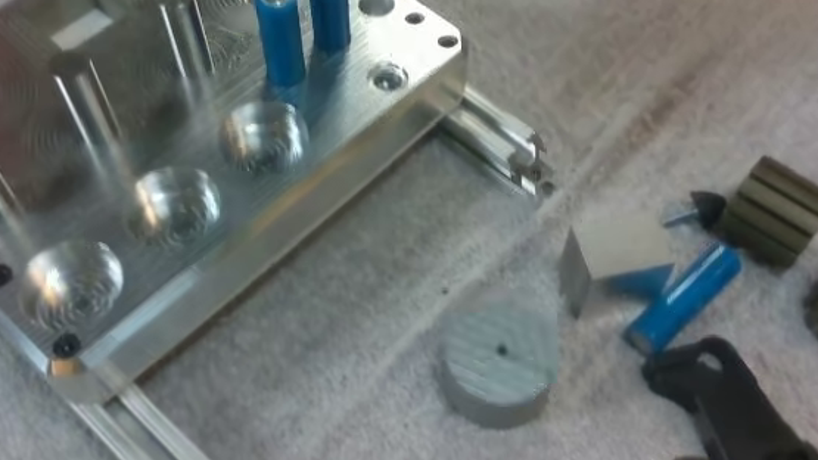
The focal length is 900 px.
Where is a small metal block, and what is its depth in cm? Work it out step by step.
Position in the image: (619, 255)
Edges: (560, 273), (670, 251)
Span in the image = sqrt((670 - 560)^2 + (273 - 251)^2) = 112 px
Actual span ≈ 5.2 cm
Depth = focal length * actual span / span in the image = 900 * 5.2 / 112 = 41.8 cm
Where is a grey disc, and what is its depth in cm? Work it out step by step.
Position in the image: (498, 370)
Edges: (490, 426), (507, 305)
Span in the image = sqrt((507 - 490)^2 + (426 - 305)^2) = 122 px
Actual span ≈ 5.3 cm
Depth = focal length * actual span / span in the image = 900 * 5.3 / 122 = 39.1 cm
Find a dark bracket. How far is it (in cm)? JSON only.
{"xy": [743, 432], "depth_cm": 38.3}
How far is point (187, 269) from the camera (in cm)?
37.1
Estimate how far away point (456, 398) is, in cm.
39.1
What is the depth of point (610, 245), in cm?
40.1
